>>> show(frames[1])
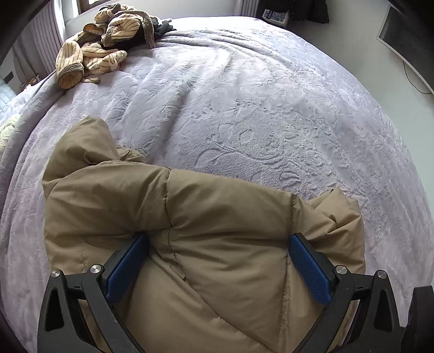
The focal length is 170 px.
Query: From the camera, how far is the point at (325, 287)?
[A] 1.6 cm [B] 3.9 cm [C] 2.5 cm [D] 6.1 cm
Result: [D]
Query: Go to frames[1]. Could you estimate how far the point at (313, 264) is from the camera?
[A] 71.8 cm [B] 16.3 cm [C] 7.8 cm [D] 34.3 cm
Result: [C]
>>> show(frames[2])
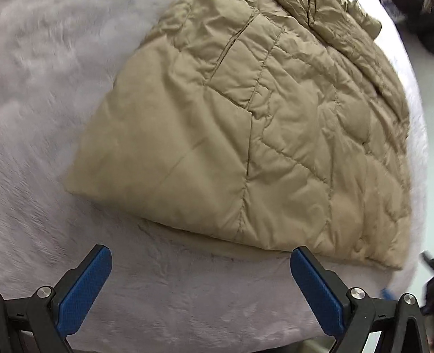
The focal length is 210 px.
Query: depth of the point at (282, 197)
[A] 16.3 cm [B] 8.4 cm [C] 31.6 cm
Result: [A]
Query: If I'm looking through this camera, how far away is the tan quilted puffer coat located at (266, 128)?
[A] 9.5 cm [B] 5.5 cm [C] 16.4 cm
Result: [C]
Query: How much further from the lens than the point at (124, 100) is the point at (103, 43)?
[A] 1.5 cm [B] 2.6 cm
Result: [B]
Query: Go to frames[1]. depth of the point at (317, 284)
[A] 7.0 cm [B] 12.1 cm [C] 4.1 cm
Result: [A]
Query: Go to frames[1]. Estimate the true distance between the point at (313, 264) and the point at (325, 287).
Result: 1.8 cm.
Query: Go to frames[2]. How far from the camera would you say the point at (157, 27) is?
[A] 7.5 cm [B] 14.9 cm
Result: [B]
